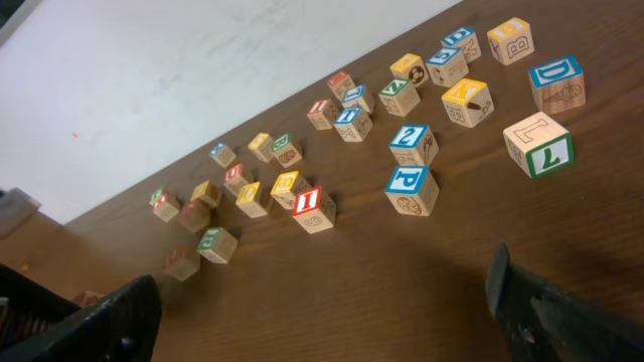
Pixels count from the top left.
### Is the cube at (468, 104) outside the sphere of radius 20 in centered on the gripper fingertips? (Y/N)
N.

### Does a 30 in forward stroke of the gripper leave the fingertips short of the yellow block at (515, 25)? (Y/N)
N.

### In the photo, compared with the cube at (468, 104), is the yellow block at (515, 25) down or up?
up

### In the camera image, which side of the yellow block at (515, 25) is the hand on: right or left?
left

